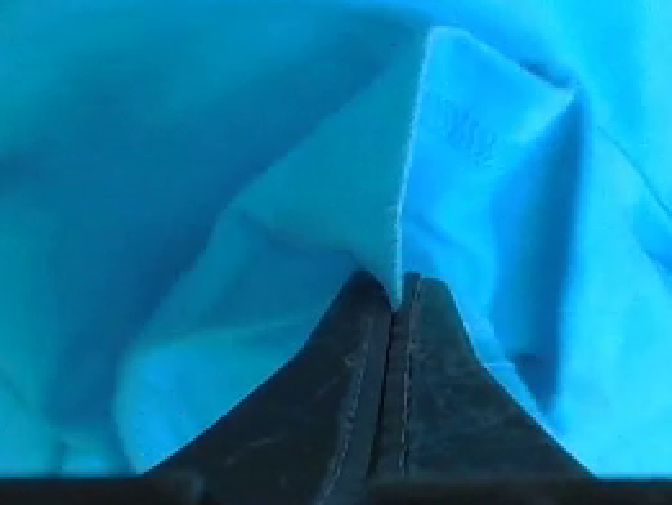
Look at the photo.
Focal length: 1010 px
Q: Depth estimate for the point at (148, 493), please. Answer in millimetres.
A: 37
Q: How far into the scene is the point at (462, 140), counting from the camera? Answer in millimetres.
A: 194
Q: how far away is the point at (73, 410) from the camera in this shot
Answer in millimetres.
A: 182
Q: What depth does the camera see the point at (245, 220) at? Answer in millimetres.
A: 174
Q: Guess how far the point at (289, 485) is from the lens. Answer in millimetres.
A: 76
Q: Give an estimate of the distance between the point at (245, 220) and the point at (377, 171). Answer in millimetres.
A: 26
